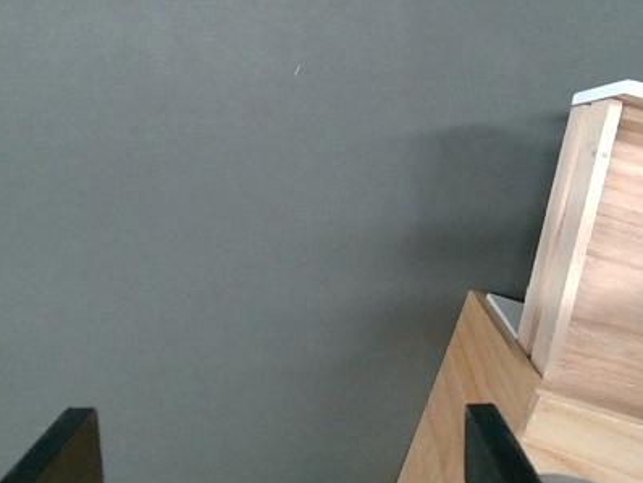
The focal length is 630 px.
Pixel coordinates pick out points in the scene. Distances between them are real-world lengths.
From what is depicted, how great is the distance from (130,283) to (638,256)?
437 mm

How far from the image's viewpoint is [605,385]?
47.1cm

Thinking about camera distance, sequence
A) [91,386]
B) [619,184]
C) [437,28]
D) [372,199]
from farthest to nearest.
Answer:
[91,386]
[372,199]
[437,28]
[619,184]

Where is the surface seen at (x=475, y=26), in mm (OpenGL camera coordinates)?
(133, 185, -528)

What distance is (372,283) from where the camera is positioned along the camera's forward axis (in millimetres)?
587

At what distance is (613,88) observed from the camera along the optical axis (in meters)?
0.393

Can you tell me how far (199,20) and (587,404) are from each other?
42.3cm

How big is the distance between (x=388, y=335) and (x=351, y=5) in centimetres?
30.2

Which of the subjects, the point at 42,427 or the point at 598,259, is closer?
the point at 598,259

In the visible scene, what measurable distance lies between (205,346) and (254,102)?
0.237 meters

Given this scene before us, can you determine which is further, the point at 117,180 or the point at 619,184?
the point at 117,180

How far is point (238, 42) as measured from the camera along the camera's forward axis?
1.764 ft

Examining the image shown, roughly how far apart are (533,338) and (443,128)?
0.671 ft

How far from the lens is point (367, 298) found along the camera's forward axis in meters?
0.590

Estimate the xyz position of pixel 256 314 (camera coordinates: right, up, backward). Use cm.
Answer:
(-6.2, -6.8, -59.8)

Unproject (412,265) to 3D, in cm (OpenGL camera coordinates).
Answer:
(8.4, -2.2, -58.1)

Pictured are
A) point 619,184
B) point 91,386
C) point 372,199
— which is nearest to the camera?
point 619,184

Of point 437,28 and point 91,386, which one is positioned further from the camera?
point 91,386

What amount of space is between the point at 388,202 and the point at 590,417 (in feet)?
0.837

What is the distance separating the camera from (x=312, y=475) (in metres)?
0.638

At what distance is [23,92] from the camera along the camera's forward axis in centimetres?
55.5

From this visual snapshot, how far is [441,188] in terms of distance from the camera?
56.3 centimetres

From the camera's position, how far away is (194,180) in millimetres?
569
